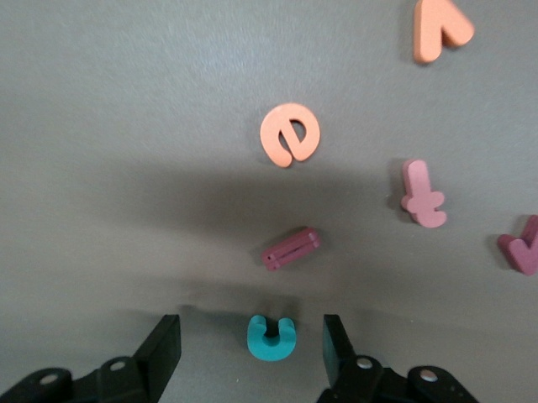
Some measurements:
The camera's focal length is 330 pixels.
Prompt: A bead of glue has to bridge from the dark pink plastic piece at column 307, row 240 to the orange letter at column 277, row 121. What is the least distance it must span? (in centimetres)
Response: 3.1 centimetres.

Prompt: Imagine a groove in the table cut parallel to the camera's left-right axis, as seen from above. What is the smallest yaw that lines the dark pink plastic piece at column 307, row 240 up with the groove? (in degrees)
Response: 30°.

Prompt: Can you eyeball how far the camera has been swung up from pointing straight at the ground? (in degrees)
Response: 13°.

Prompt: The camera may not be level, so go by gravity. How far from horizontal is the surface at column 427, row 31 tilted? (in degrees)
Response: 2°.

